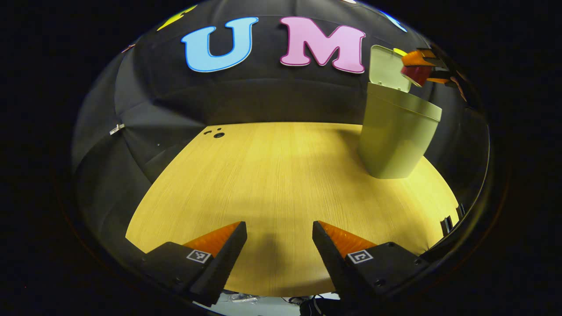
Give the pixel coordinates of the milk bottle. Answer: I can't see the milk bottle here.
Which of these is closer to the viewer: pixel [214, 210] or pixel [324, 177]? Answer: Of pixel [214, 210] and pixel [324, 177], the lower depth value goes to pixel [214, 210].
I'd like to know the distance between the wooden table near [272, 175] and pixel [291, 134]. Give it in inches. Answer: Between the wooden table near [272, 175] and pixel [291, 134], the distance is 10.6 in.
What's the distance from my viewpoint to pixel [332, 211] in inches? Answer: The depth of pixel [332, 211] is 11.1 in.
